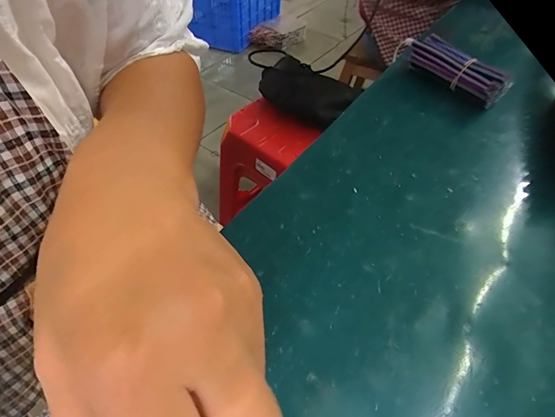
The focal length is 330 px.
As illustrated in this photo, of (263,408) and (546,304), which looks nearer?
(263,408)

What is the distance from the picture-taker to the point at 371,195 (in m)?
0.270

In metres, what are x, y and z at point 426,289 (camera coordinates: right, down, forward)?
(0.098, 0.053, 0.219)

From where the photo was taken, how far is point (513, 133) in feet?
1.066

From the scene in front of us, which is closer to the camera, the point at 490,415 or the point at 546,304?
the point at 490,415

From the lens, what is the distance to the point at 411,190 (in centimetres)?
27.4

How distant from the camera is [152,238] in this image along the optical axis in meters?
0.122

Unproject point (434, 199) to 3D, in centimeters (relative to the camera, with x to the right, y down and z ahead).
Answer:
(12.8, -0.7, 27.2)

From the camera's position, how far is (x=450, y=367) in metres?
0.188

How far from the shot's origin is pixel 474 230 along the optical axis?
0.250 m

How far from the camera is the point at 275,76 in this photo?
72.2 centimetres

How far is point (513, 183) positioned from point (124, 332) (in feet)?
0.999

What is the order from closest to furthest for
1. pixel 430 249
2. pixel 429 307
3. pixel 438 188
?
1. pixel 429 307
2. pixel 430 249
3. pixel 438 188

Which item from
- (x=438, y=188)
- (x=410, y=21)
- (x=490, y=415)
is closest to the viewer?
(x=490, y=415)

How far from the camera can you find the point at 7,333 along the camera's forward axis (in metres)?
0.198

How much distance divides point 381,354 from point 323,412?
0.047 meters

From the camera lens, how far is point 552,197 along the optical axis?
26.8cm

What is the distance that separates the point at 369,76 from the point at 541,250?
33.02 inches

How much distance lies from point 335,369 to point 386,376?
1.13 inches

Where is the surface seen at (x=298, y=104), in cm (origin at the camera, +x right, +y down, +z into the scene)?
(4.4, -21.4, 68.5)

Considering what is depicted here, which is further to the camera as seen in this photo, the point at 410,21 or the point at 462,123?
the point at 410,21

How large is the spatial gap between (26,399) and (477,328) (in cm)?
28.4

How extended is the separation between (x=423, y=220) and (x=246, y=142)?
482 millimetres
